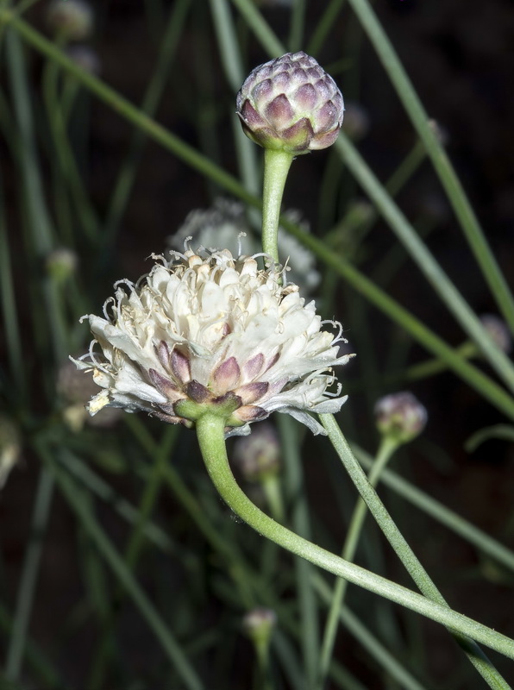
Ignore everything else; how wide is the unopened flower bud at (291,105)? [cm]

1.2 centimeters

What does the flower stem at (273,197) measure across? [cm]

0.2 centimeters

